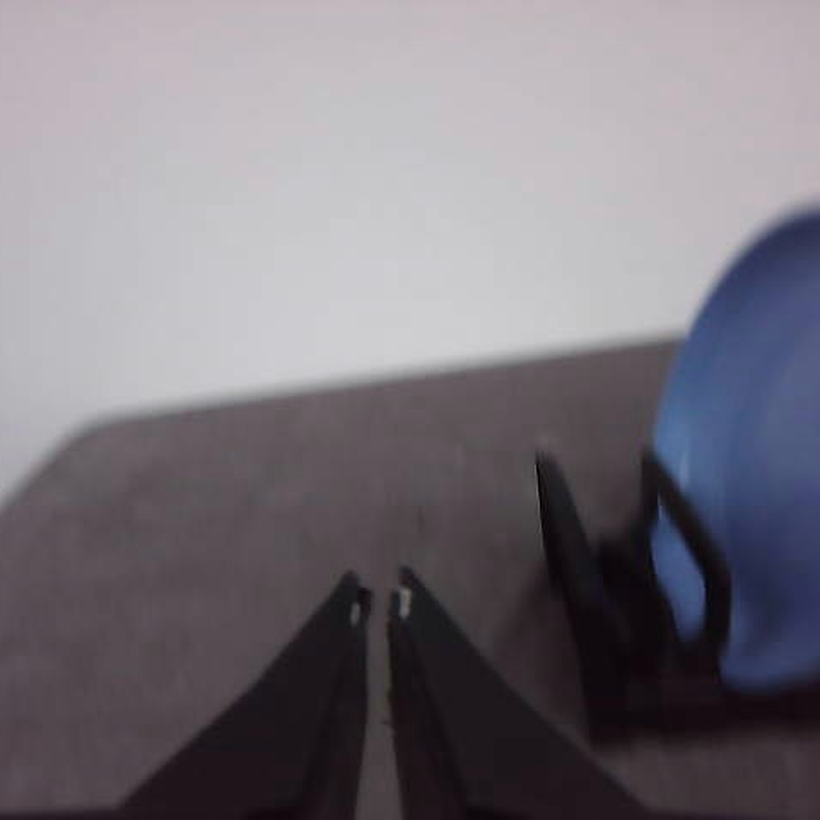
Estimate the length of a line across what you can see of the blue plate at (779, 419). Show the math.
Real size: about 19.1 cm
Edge pixels: (779, 226), (779, 687)
Size in pixels = 687 - 226 = 461 px
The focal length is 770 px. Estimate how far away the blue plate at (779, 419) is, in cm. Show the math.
Depth = focal length * real size / size in pixels = 770 * 19.1 / 461 = 31.9 cm
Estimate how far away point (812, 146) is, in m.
0.66
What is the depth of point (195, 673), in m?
0.41
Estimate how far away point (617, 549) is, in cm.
39.6
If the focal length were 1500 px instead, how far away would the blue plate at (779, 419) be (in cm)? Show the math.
Depth = focal length * real size / size in pixels = 1500 * 19.1 / 461 = 62.1 cm
